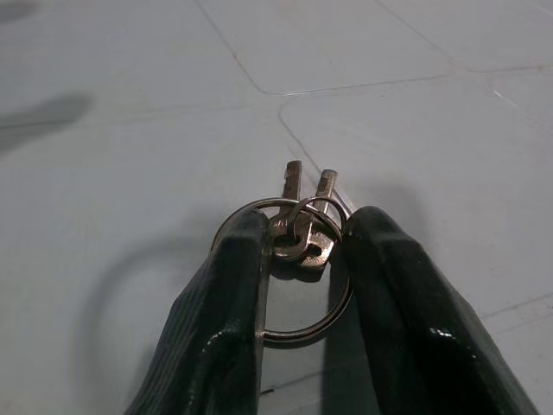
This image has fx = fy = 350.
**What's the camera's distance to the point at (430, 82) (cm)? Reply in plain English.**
Close to 16.9 cm.

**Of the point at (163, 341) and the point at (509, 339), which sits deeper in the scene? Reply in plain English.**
I'd go with the point at (509, 339).

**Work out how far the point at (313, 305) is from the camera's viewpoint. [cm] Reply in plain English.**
It's 9.8 cm away.

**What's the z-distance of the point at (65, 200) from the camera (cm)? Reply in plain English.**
Depth: 10.8 cm.

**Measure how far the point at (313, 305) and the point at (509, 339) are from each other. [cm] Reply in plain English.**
About 5.3 cm apart.

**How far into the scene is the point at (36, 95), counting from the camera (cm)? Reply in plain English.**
I'd say 13.7 cm.

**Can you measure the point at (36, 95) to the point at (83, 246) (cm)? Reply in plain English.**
Around 7.6 cm, point to point.

